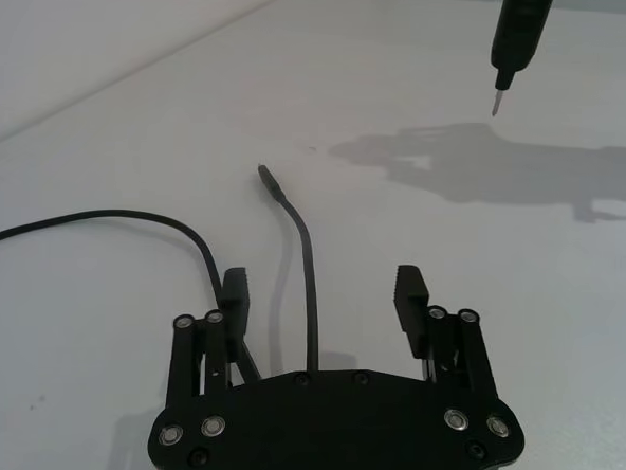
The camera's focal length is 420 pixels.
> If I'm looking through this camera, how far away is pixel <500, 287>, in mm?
Approximately 228 millimetres.
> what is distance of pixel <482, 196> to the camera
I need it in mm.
Approximately 287 millimetres.
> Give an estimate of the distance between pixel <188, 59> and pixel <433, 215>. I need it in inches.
Approximately 15.0 inches.
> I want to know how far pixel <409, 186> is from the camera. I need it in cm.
Approximately 29.8 centimetres.
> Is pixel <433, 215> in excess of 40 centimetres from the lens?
No.
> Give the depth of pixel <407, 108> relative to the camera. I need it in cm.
Approximately 38.4 centimetres.
